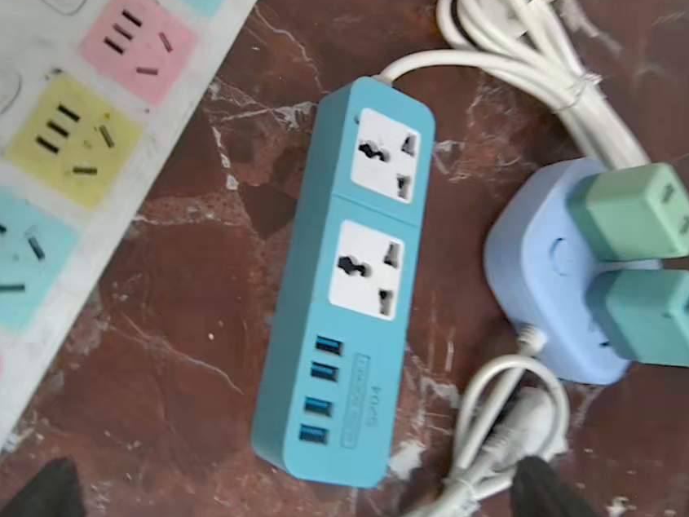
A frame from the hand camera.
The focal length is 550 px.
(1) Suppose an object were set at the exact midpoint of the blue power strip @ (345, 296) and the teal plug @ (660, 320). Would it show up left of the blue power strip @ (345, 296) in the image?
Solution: no
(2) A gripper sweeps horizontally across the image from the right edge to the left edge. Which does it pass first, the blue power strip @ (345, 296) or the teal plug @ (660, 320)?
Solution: the teal plug
